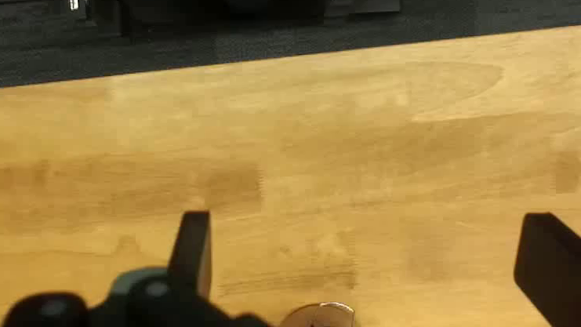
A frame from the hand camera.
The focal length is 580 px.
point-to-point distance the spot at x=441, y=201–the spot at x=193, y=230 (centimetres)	43.3
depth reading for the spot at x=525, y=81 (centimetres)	52.9
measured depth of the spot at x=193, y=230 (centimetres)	14.1
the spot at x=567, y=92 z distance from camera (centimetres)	53.0
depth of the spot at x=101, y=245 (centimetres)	55.6
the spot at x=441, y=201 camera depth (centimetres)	54.2
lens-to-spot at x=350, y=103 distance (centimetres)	53.5
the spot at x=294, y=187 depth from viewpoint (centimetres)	54.4
